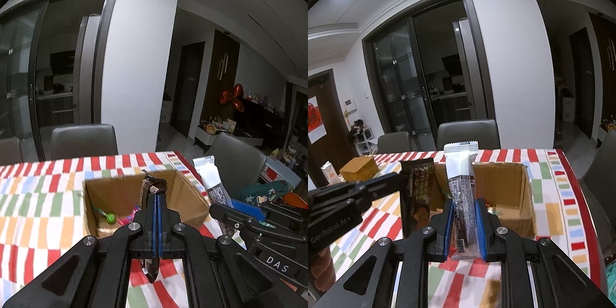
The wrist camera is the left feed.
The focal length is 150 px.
farthest of the spot at (239, 146) and the dark brown snack bar at pixel (152, 187): The spot at (239, 146).
the green lollipop at pixel (110, 217) camera distance: 13.4 inches.
the open cardboard box at pixel (191, 196) z distance from camera: 12.6 inches.
